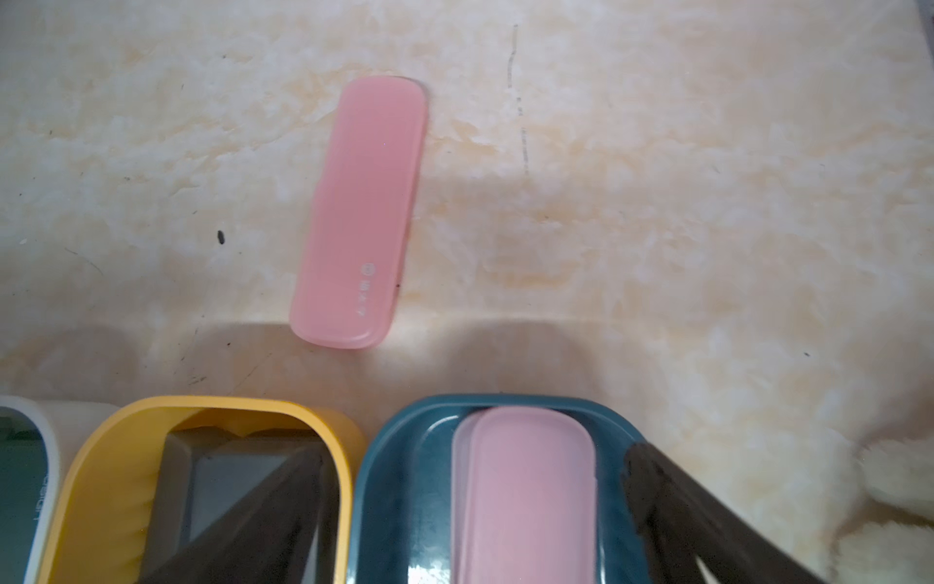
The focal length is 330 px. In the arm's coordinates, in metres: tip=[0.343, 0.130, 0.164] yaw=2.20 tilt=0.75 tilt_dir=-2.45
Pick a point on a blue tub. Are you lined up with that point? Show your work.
Blue tub: pixel (404, 419)
Going straight down, the gripper lands at: (487, 431)
Error right in the image: about -0.046 m
Error up in the image: about 0.009 m
Image right, in the arm's axes = (cos(yaw), sin(yaw)) = (cos(2.20), sin(2.20)) = (-0.589, 0.808)
Image up, in the arm's axes = (-sin(yaw), cos(yaw)) = (-0.808, -0.589)
Move = error right * image right + error up * image up = -0.046 * (-0.589, 0.808) + 0.009 * (-0.808, -0.589) = (0.020, -0.042) m
Target = tip + move = (0.343, 0.130) + (0.020, -0.042) = (0.363, 0.088) m
Distance to move = sqrt(0.020^2 + (-0.042)^2) = 0.047 m
Lined up (within 0.02 m)? 0.047 >= 0.02, so no
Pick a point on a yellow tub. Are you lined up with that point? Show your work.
Yellow tub: pixel (101, 435)
Going straight down, the gripper lands at: (487, 431)
Error right in the image: about -0.225 m
Error up in the image: about -0.003 m
Image right, in the arm's axes = (cos(yaw), sin(yaw)) = (cos(2.20), sin(2.20)) = (-0.589, 0.808)
Image up, in the arm's axes = (-sin(yaw), cos(yaw)) = (-0.808, -0.589)
Move = error right * image right + error up * image up = -0.225 * (-0.589, 0.808) + (-0.003) * (-0.808, -0.589) = (0.135, -0.180) m
Target = tip + move = (0.343, 0.130) + (0.135, -0.180) = (0.478, -0.050) m
Distance to move = sqrt(0.135^2 + (-0.180)^2) = 0.225 m
Lined up (within 0.02 m)? 0.225 >= 0.02, so no
